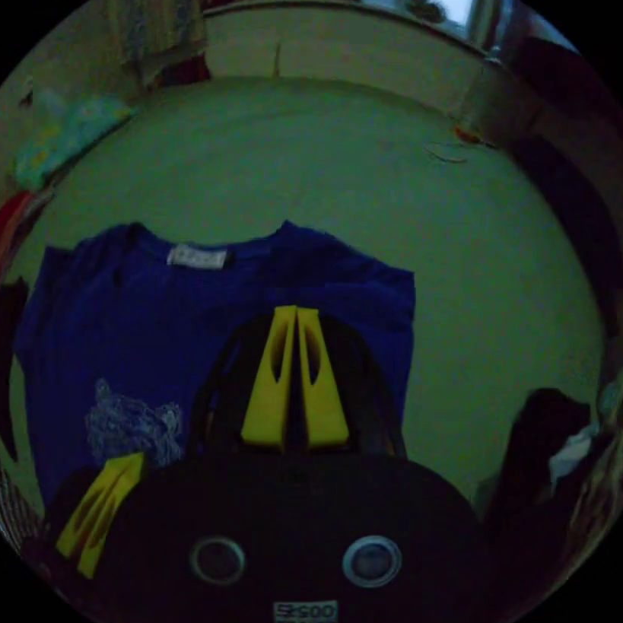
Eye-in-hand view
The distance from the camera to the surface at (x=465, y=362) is 0.264 m.
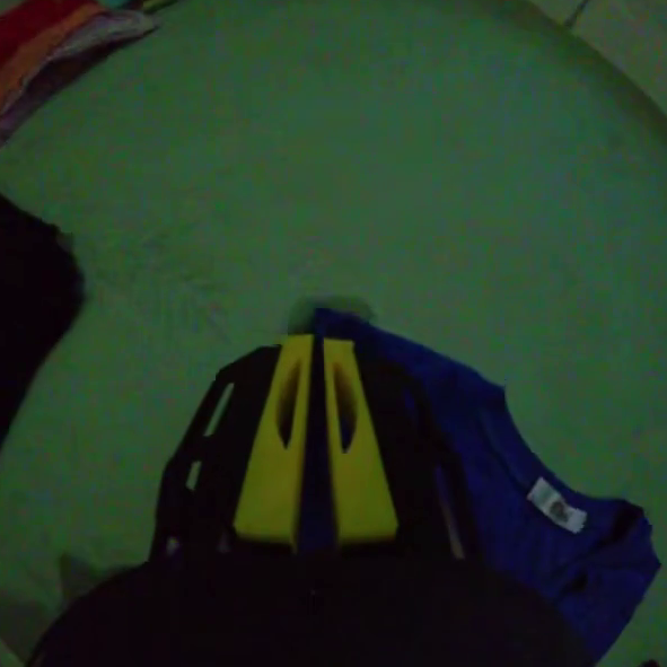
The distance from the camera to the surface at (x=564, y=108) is 0.438 m.
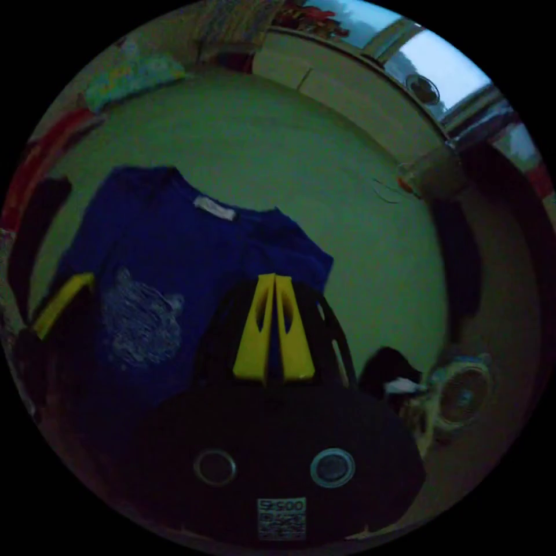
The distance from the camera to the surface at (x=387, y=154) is 0.995 m.
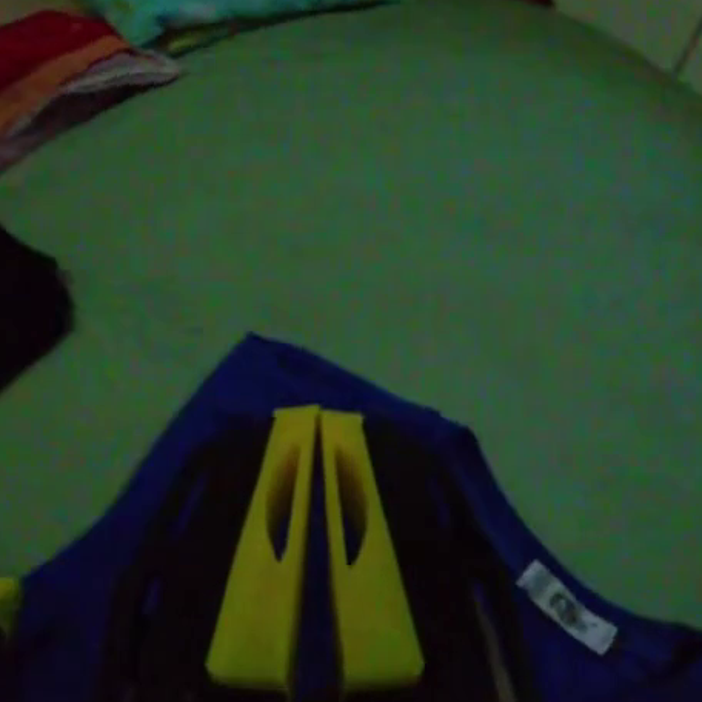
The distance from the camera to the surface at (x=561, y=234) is 0.495 m.
